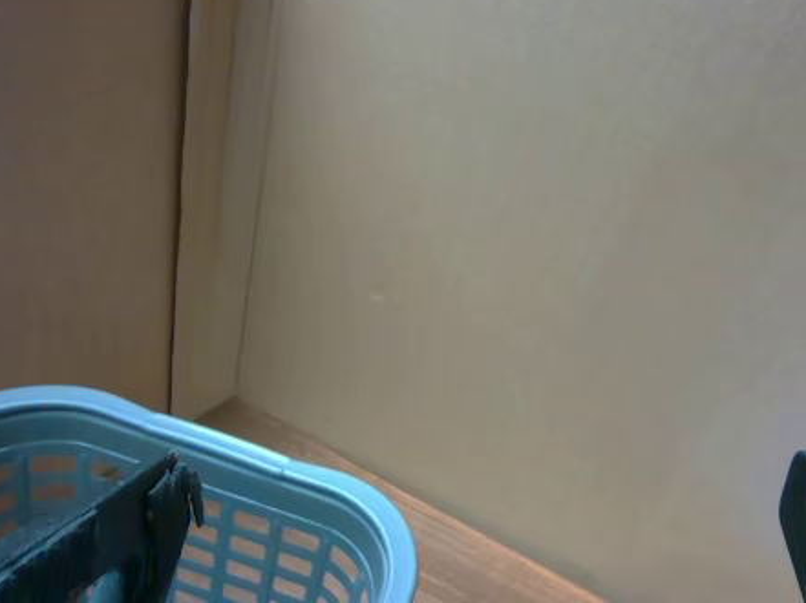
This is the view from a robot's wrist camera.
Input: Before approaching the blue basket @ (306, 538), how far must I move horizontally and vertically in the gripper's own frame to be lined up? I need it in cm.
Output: left by 12.7 cm and down by 27.7 cm
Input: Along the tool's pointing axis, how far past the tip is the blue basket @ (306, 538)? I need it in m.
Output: approx. 0.221 m
